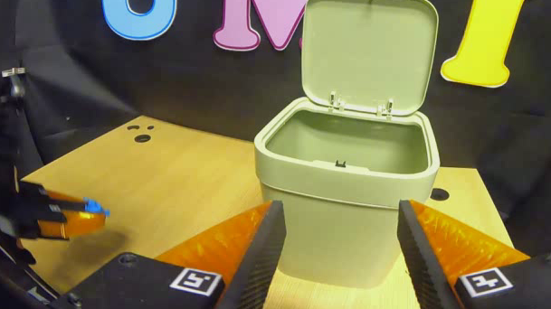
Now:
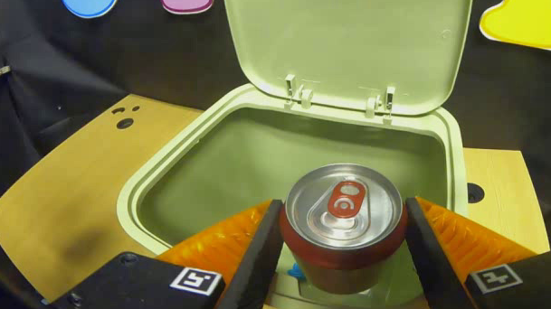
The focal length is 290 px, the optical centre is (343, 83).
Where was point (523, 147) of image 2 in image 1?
[478, 165]
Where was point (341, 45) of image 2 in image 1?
[367, 75]
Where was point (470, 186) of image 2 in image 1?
[438, 189]
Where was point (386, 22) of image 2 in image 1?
[392, 63]
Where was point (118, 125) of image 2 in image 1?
[135, 139]
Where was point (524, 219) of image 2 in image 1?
[483, 211]
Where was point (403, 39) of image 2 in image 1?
[399, 72]
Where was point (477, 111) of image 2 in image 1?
[440, 132]
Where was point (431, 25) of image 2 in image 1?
[414, 65]
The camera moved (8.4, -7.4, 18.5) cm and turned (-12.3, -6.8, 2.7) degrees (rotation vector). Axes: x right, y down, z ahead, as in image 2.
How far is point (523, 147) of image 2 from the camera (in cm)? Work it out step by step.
Same point in image 1: (478, 165)
Lens distortion: too large to triangulate
Depth by eye ≈ 50.1 cm
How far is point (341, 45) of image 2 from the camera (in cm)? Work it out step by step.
Same point in image 1: (367, 75)
Lens distortion: small
Without the rotation = (367, 75) rotated by (12.3, 6.8, -2.7) degrees = (402, 9)
Shift in x = 402 − 341 = 61 px
Pixels from centre = 402 − 343 = 59 px
Depth = (focal length × move right − pixels from centre × move ahead) ÷ shift = (290 × 8.4 − 59 × 18.5) ÷ 61 = (2436 − 1091.5) ÷ 61 = 1344.5 ÷ 61 = 22.0 cm
